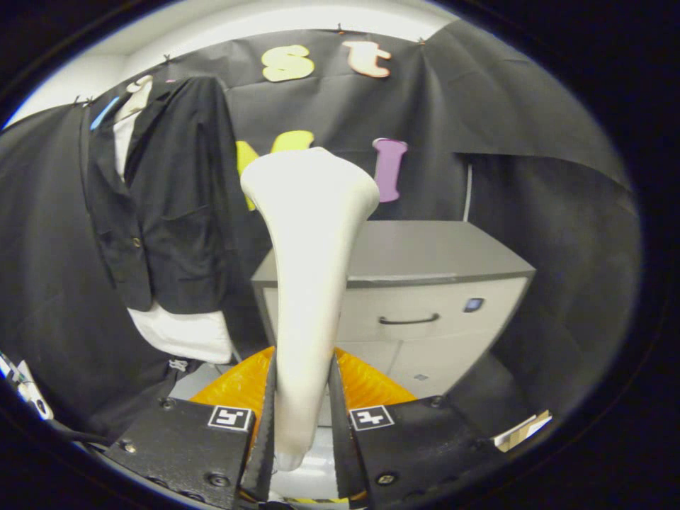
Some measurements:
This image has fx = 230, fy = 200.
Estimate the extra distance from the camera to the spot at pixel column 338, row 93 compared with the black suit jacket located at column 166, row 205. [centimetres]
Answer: about 30.7 cm
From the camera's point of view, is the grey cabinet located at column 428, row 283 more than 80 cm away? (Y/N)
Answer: N
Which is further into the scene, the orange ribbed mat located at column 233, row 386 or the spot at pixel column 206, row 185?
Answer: the spot at pixel column 206, row 185
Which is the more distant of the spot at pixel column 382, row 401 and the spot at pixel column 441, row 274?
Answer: the spot at pixel column 441, row 274
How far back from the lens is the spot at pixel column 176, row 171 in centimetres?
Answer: about 31.9 cm
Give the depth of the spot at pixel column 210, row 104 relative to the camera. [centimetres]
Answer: about 30.5 cm
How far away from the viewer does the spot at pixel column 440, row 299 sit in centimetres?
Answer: about 34.9 cm
